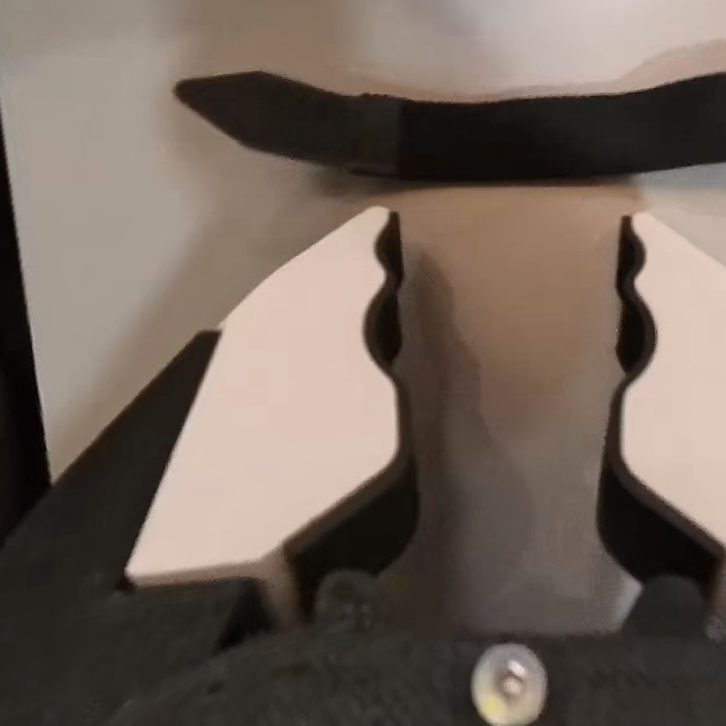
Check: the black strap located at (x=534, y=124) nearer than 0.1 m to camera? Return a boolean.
False
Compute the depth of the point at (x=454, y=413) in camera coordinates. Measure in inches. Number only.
5.9
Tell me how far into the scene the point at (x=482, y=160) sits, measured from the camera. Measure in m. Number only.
0.147
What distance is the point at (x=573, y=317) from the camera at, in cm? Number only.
14.0
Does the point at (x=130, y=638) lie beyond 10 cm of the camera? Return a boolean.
False
